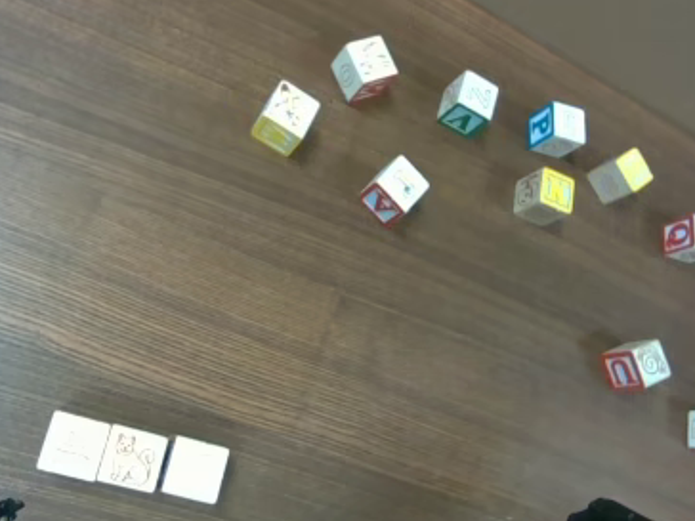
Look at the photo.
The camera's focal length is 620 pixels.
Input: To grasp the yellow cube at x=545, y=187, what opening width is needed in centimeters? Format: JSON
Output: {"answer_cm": 4.0}
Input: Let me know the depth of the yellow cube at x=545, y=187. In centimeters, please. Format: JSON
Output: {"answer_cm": 45.3}
